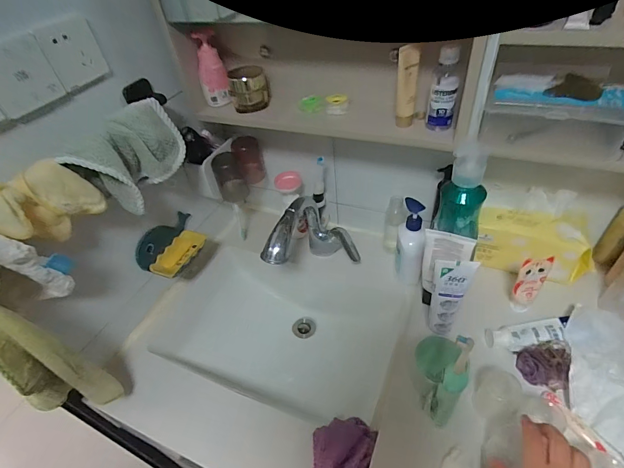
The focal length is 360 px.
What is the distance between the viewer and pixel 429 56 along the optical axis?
0.518 m

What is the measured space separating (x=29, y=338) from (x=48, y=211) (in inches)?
6.38

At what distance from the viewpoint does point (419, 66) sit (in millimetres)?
518

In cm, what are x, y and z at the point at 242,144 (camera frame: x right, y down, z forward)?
(-14.5, -18.5, 74.1)

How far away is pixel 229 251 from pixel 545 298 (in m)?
0.649

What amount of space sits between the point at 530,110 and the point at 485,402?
0.397 metres

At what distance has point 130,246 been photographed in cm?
64.1

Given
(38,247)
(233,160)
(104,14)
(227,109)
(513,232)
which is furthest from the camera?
(233,160)

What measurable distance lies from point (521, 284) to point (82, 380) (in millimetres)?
683

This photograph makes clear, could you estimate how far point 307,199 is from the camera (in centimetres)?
73.0

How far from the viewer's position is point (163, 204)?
688mm

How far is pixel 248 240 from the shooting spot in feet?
2.863

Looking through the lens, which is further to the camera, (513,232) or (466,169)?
(513,232)

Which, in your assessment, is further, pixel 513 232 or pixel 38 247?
pixel 513 232

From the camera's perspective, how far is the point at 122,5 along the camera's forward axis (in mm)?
528

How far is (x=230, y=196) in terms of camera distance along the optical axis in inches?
29.84

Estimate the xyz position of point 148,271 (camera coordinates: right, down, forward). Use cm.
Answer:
(-32.2, 7.4, 70.2)

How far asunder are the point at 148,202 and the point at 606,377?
29.88 inches

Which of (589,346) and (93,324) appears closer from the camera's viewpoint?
(589,346)

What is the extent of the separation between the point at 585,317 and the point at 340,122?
502 millimetres

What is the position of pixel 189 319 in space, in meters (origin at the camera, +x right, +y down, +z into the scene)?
(-0.277, 0.194, 0.804)

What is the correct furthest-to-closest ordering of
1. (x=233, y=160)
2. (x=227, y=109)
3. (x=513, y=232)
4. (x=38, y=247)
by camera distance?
(x=233, y=160) → (x=227, y=109) → (x=513, y=232) → (x=38, y=247)

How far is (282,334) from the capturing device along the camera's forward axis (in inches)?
35.53
